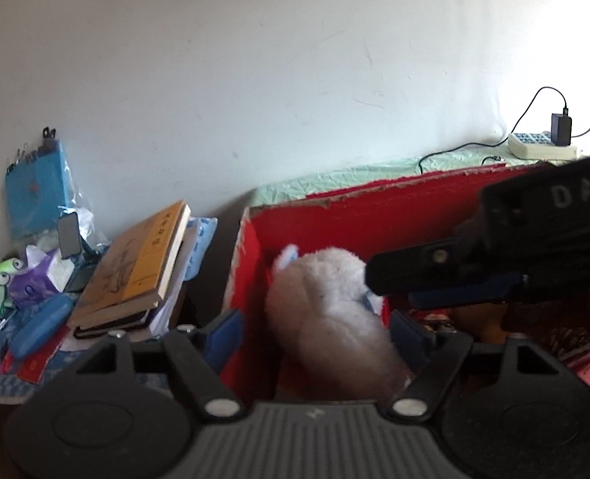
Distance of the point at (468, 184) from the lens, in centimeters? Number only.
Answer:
24.5
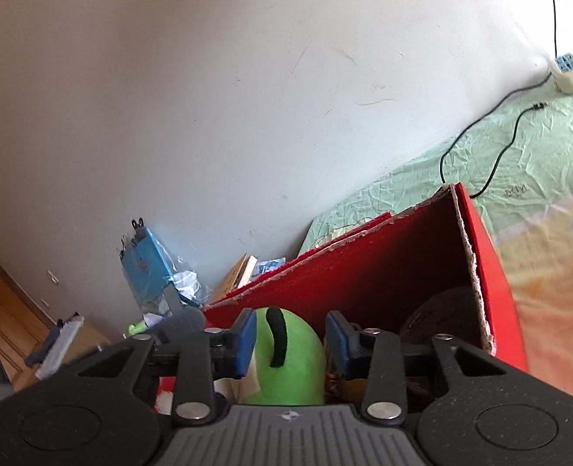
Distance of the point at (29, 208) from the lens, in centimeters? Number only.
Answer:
112.6
